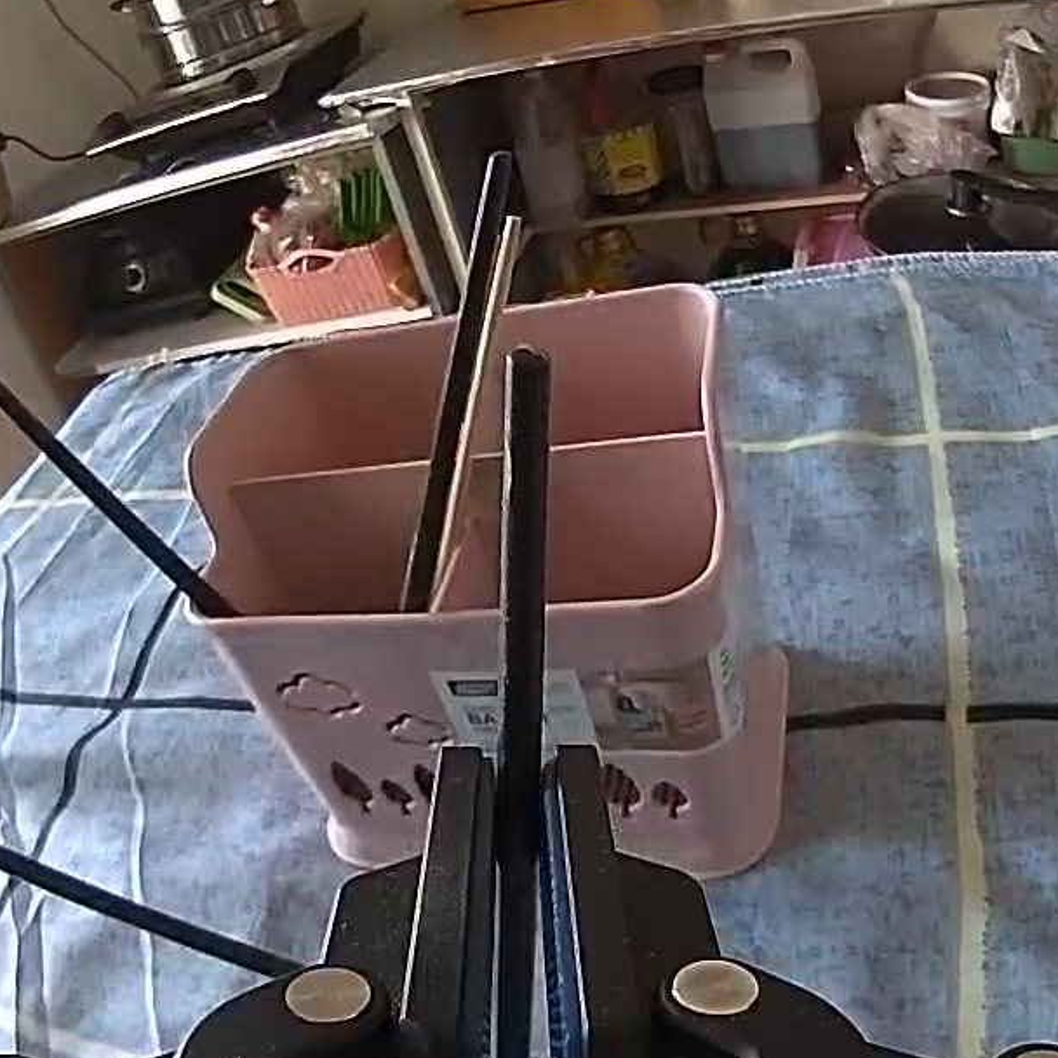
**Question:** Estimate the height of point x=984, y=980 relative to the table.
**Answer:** It's 0.0 inches up.

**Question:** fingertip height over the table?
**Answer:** I'd estimate 6.4 inches.

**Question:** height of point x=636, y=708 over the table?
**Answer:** Its height is 2.7 inches.

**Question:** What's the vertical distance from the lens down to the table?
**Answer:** It's 10.4 inches up.

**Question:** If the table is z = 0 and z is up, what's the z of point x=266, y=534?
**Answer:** It's 4.0 inches up.

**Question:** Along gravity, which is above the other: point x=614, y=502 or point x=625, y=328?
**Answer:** It's point x=625, y=328.

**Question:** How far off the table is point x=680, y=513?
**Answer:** It's 3.7 inches up.

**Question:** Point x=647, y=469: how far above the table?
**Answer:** It's 4.3 inches up.

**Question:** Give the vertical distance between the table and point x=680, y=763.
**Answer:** It's 1.8 inches up.

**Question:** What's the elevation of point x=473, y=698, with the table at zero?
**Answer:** It's 2.9 inches up.

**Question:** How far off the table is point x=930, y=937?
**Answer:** It's 0.0 inches up.

